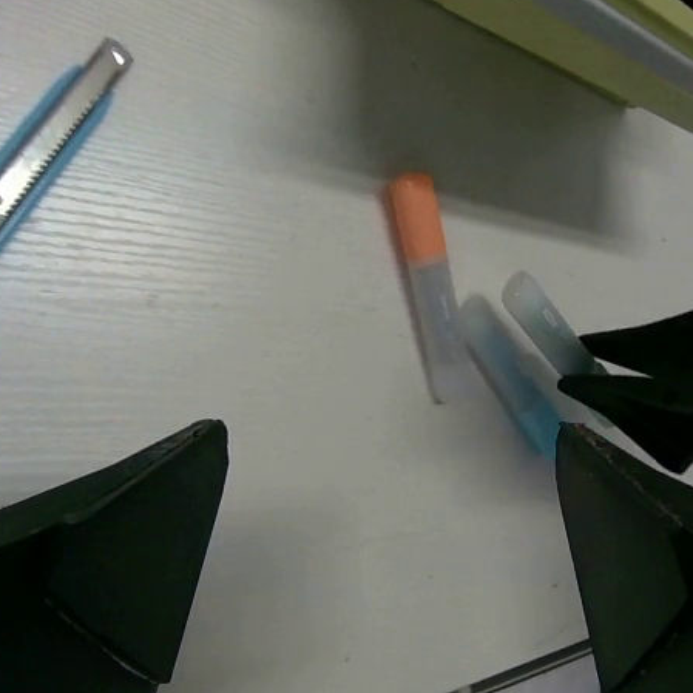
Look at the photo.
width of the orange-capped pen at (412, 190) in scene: 2.1 centimeters
